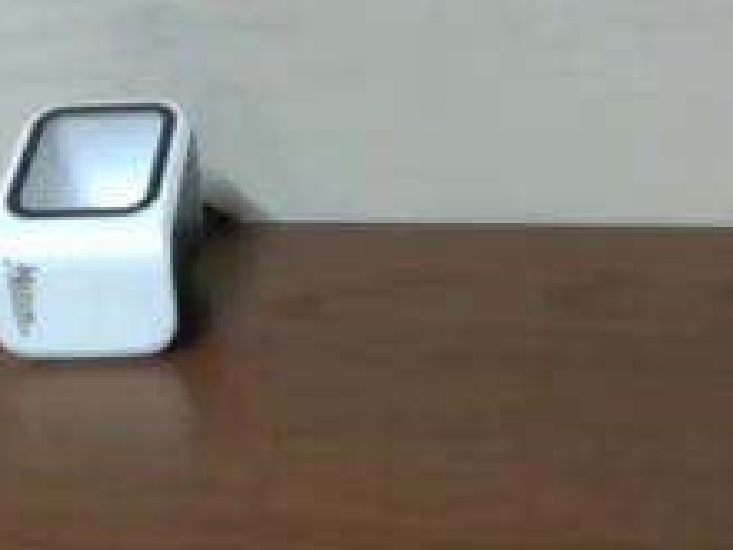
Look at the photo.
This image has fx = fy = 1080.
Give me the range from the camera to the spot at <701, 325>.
About 0.497 metres
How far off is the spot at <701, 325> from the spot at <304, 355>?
About 0.183 metres
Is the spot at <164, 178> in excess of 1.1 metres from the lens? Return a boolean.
False
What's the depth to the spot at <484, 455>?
About 0.416 metres
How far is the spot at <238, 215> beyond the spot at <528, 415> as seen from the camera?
About 0.190 metres
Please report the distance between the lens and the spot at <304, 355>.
About 0.496 metres
